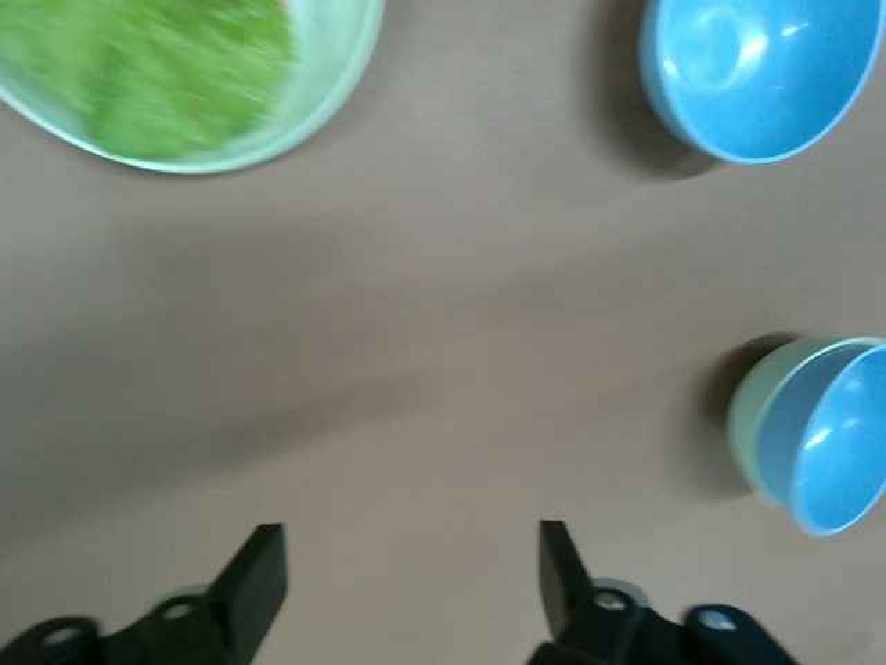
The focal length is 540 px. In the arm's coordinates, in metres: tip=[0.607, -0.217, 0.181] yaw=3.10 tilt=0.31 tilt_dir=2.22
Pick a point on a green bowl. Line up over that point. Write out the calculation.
Green bowl: pixel (337, 31)
Going straight down, the gripper lands at: (370, 344)
Error right in the image ≈ -0.007 m
Error up in the image ≈ 0.174 m
Image right, in the arm's axes = (cos(yaw), sin(yaw)) = (cos(3.10), sin(3.10)) = (-0.999, 0.042)
Image up, in the arm's axes = (-sin(yaw), cos(yaw)) = (-0.042, -0.999)
Move = error right · image right + error up · image up = -0.007 · (-0.999, 0.042) + 0.174 · (-0.042, -0.999) = (0.000, -0.174) m
New position = tip + move = (0.607, -0.217) + (0.000, -0.174) = (0.607, -0.391) m
Length of the move = √(0.000² + (-0.174)²) = 0.174 m
Lined up before moving (within 0.02 m)? 0.174 ≥ 0.02, so no
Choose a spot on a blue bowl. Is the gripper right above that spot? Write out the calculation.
Blue bowl: pixel (820, 477)
Going straight down, the gripper lands at: (370, 344)
Error right in the image ≈ 0.326 m
Error up in the image ≈ -0.120 m
Image right, in the arm's axes = (cos(yaw), sin(yaw)) = (cos(3.10), sin(3.10)) = (-0.999, 0.042)
Image up, in the arm's axes = (-sin(yaw), cos(yaw)) = (-0.042, -0.999)
Move = error right · image right + error up · image up = 0.326 · (-0.999, 0.042) + (-0.120) · (-0.042, -0.999) = (-0.321, 0.134) m
New position = tip + move = (0.607, -0.217) + (-0.321, 0.134) = (0.286, -0.083) m
Length of the move = √((-0.321)² + 0.134²) = 0.348 m
Lined up (within 0.02 m)? 0.348 ≥ 0.02, so no
